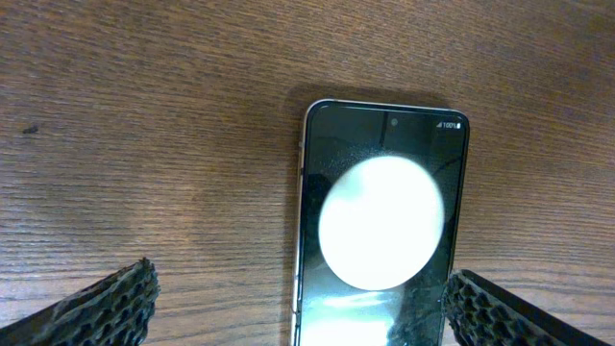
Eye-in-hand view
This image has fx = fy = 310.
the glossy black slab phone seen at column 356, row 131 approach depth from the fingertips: 4 centimeters.
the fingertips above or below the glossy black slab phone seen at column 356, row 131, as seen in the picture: Below.
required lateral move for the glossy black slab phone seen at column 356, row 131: Right.
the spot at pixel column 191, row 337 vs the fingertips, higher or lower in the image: Lower.
